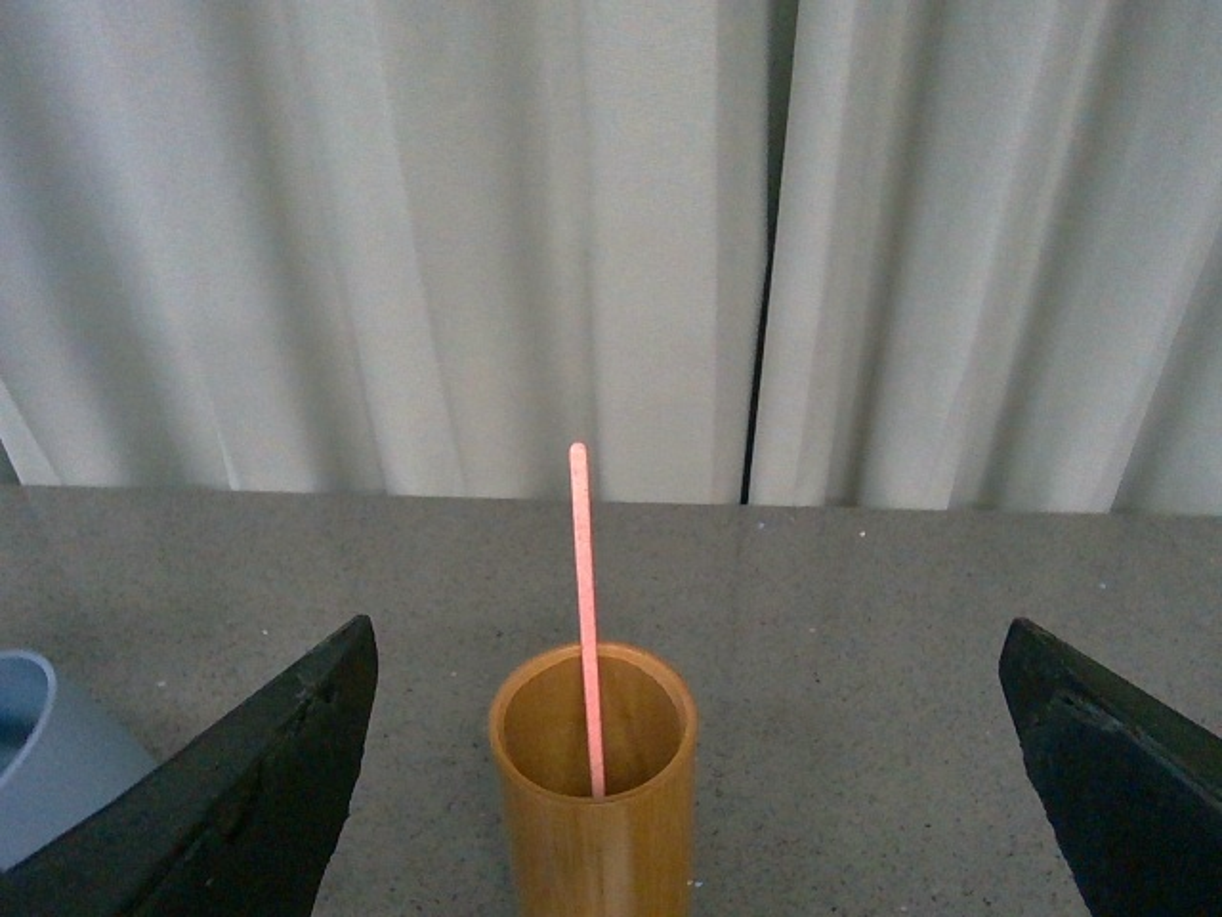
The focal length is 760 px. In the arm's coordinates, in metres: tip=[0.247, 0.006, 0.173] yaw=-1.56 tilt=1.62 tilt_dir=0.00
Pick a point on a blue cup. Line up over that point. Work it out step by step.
Blue cup: pixel (44, 778)
Going straight down, the gripper lands: below the image
Error right in the image ≈ -0.224 m
Error up in the image ≈ 0.119 m
Image right, in the arm's axes = (cos(yaw), sin(yaw)) = (cos(-1.56), sin(-1.56)) = (0.011, -1.000)
Image up, in the arm's axes = (-sin(yaw), cos(yaw)) = (1.000, 0.011)
Move = error right · image right + error up · image up = -0.224 · (0.011, -1.000) + 0.119 · (1.000, 0.011) = (0.117, 0.225) m
Target = tip + move = (0.247, 0.006) + (0.117, 0.225) = (0.364, 0.231) m
Length of the move = √(0.117² + 0.225²) = 0.254 m
Lined up before moving (within 0.02 m)? 0.254 ≥ 0.02, so no
